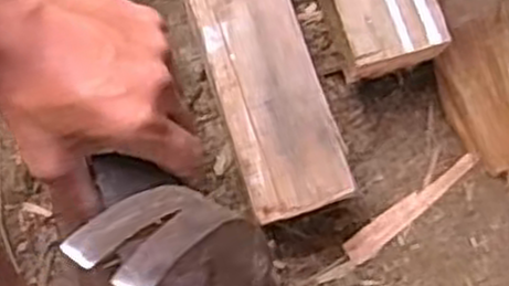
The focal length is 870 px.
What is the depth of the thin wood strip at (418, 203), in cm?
56.0
